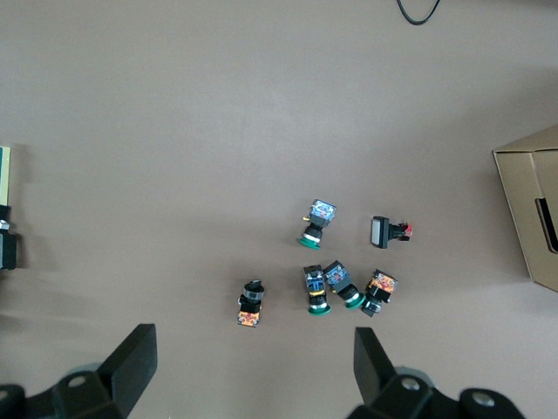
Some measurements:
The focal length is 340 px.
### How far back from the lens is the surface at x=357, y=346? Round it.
6 in

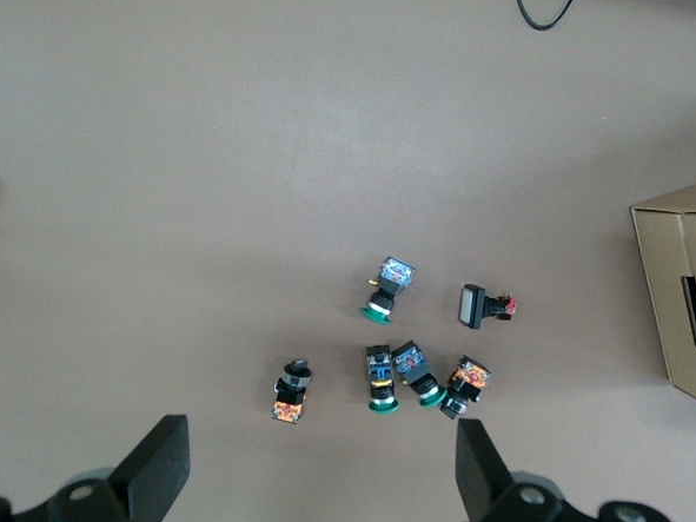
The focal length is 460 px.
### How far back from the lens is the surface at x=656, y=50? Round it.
21 in

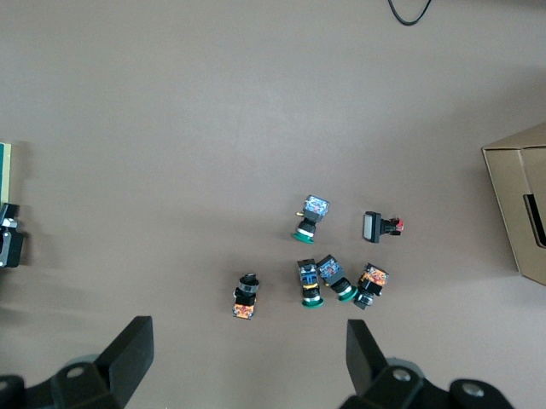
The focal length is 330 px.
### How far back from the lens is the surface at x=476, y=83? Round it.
22 in

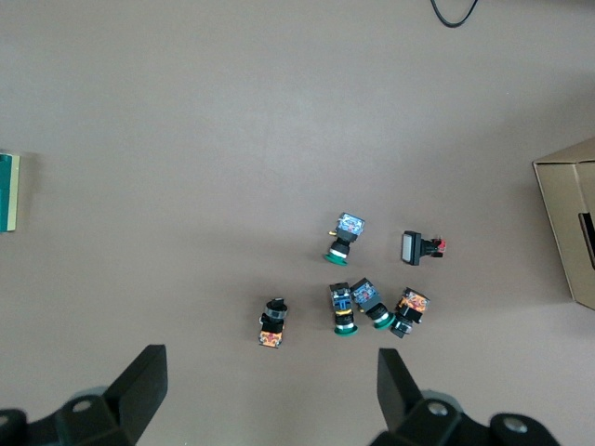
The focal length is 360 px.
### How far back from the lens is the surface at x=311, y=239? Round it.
23 in

